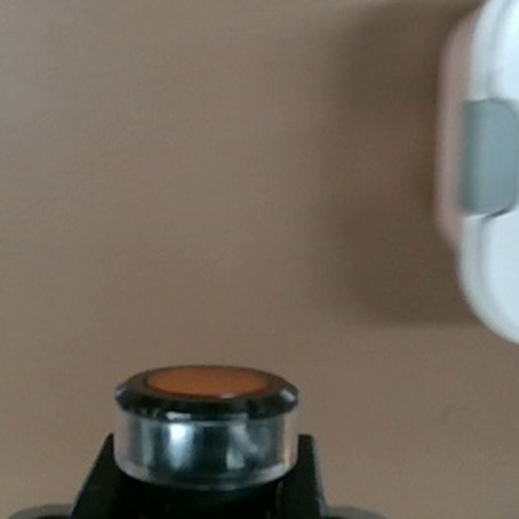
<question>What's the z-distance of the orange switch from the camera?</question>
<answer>127 millimetres</answer>
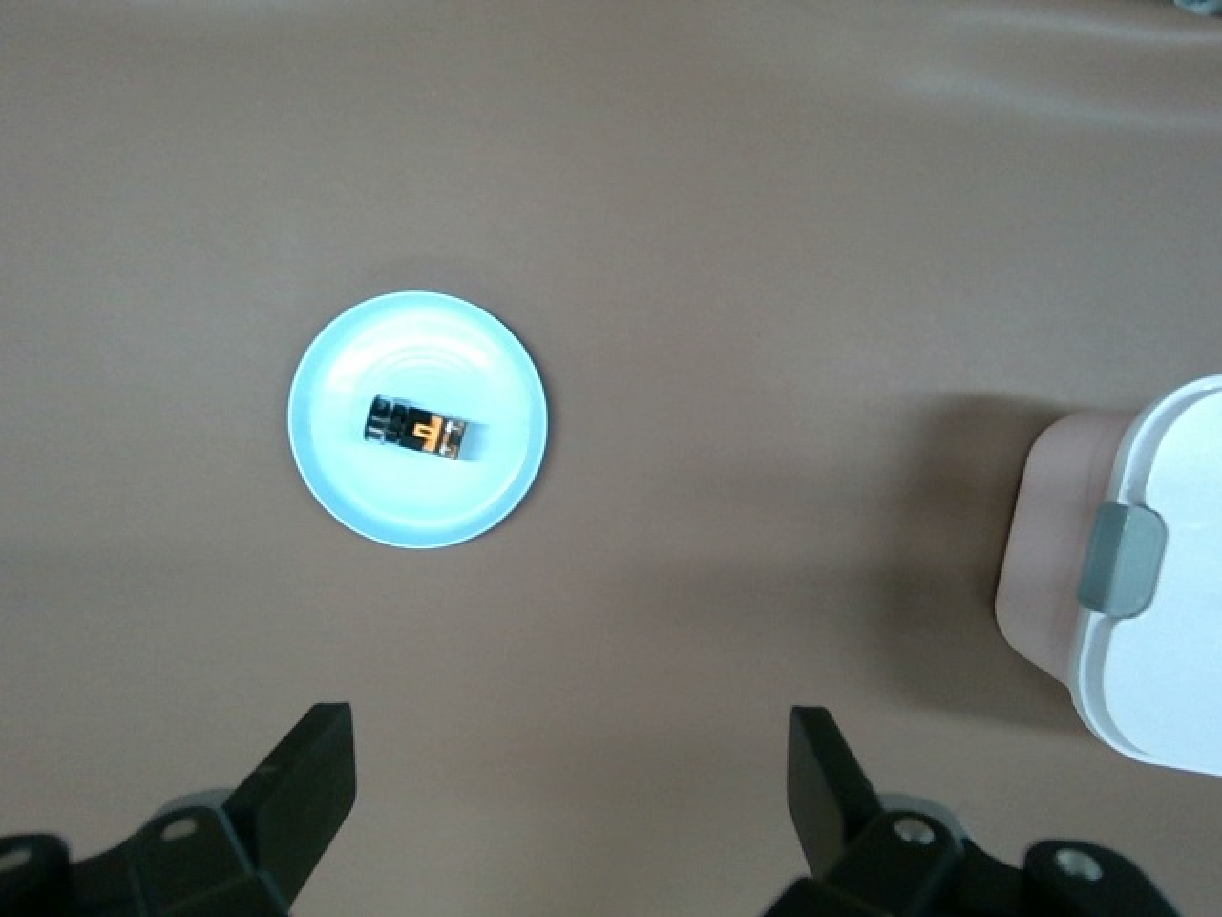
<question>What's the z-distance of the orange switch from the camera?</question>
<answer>519 millimetres</answer>
